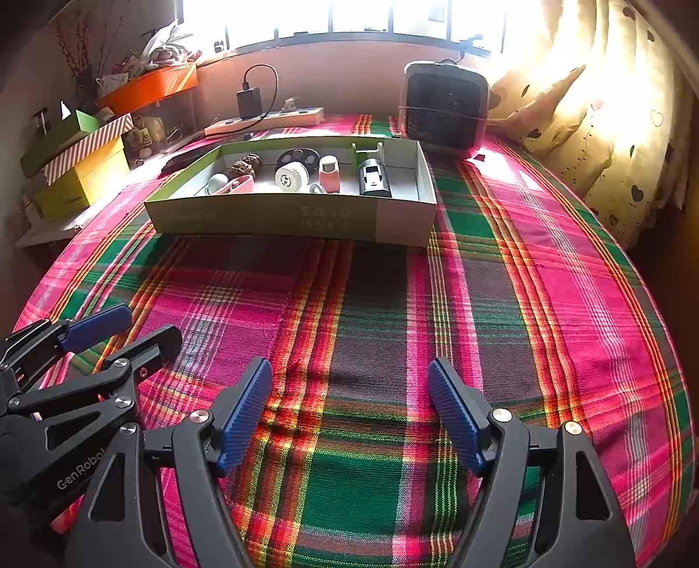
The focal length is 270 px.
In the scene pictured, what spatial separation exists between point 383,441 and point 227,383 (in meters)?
0.078

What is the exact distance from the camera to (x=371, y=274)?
0.165 meters

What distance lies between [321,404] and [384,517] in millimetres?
57

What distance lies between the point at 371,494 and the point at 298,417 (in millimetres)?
46

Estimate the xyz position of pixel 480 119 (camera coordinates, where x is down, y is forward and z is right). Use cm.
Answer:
(-21.5, 25.3, 16.6)

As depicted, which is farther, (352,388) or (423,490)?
(352,388)

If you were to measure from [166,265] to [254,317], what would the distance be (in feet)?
0.342

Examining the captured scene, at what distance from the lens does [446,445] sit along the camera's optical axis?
96 millimetres

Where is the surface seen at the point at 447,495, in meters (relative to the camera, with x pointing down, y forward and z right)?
(0.082, 0.080, 0.040)

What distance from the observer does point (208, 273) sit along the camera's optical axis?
0.169 metres

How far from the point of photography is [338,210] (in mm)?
166

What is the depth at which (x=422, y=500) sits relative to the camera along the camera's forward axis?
3.15 inches

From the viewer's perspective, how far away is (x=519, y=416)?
10.0 centimetres

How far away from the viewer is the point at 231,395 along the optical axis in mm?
81

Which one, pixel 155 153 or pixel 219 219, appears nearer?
pixel 219 219

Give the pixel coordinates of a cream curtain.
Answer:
(612,131)

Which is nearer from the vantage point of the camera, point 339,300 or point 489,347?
point 489,347

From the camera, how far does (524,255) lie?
178 millimetres
